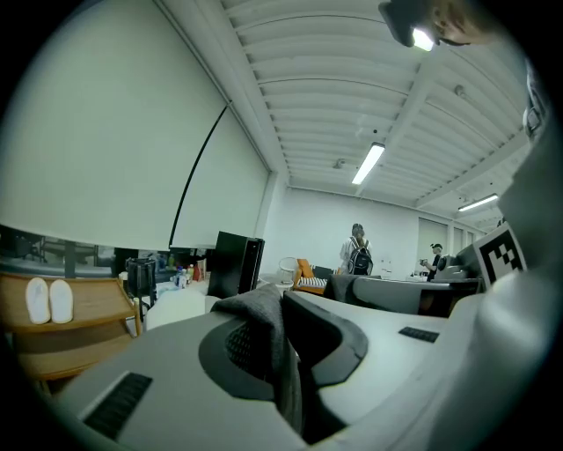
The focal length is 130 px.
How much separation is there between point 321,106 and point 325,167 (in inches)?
59.79

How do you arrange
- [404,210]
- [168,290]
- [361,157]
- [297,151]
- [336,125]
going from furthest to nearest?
[404,210]
[297,151]
[361,157]
[336,125]
[168,290]

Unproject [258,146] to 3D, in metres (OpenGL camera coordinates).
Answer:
(-0.403, 1.369, -2.096)

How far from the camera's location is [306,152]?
244.4 cm

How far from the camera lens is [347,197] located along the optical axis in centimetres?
340.4

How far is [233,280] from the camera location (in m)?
1.217

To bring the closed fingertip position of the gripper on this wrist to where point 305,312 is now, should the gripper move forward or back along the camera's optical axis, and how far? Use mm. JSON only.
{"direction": "back", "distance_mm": 34}

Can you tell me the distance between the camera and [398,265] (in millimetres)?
2711

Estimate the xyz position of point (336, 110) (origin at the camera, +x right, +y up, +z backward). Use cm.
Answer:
(73.3, 153.2, -137.0)

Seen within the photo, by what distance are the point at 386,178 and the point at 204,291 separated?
12.482ft

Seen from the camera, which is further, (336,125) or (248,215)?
(248,215)

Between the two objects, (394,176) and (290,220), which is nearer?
(394,176)

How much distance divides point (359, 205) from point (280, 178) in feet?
7.330

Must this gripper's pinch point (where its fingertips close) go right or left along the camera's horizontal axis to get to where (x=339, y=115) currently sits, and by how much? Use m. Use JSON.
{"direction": "right", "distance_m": 0.785}

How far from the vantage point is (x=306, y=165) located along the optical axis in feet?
9.392

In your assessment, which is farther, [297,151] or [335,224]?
[335,224]

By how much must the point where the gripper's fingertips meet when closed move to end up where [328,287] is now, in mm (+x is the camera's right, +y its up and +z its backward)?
(46, -18, -29)

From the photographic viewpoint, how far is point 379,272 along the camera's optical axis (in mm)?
2811

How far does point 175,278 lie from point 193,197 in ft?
2.804

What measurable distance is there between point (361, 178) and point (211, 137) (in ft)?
7.996

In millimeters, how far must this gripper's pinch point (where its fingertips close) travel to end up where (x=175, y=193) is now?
1346

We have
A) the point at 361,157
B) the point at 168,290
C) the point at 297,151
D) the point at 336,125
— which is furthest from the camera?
the point at 297,151

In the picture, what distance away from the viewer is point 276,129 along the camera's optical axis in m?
1.971

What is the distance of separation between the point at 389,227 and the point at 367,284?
4002 millimetres

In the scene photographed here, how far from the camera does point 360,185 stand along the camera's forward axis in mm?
2854

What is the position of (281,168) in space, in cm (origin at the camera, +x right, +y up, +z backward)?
(1.2, 130.4, -291.3)

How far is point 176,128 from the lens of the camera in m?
0.807
